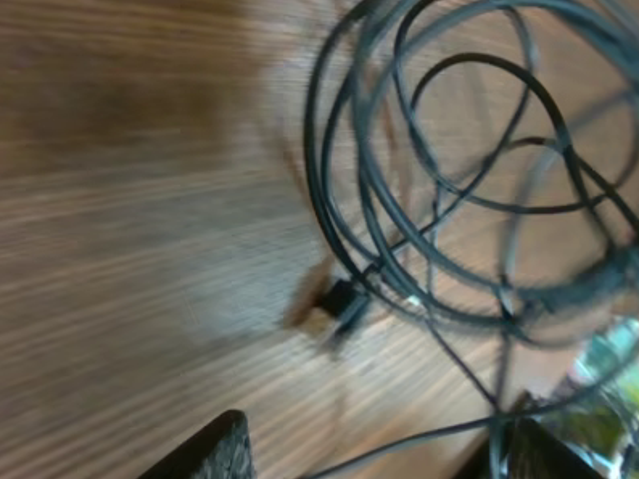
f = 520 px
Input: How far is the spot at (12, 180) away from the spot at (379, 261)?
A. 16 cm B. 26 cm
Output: A. 16 cm
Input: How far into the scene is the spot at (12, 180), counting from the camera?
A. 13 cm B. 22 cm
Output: A. 13 cm
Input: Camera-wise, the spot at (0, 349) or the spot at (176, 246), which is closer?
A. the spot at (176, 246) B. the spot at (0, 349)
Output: B. the spot at (0, 349)
